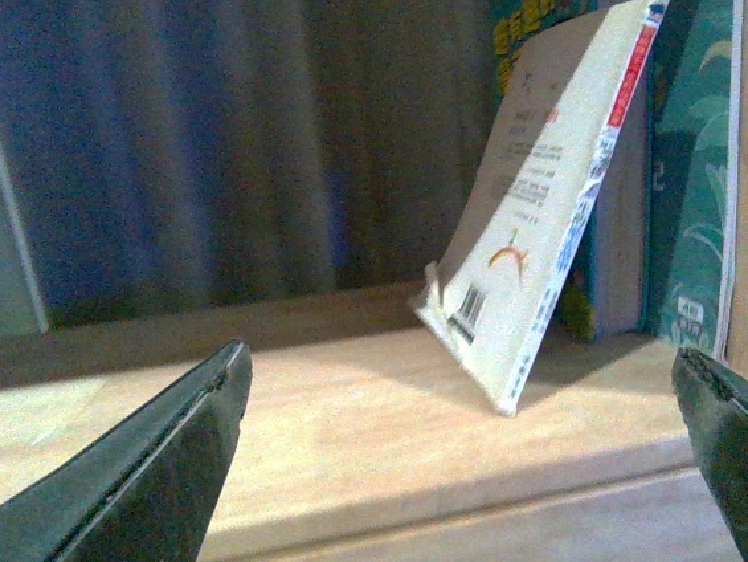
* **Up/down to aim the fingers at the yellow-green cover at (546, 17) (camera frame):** Up.
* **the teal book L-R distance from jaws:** 14.0 cm right.
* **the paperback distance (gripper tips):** 17.5 cm.
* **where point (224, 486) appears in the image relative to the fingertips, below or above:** Below.
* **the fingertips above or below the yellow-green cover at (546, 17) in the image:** Below.
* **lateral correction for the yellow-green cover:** Right.
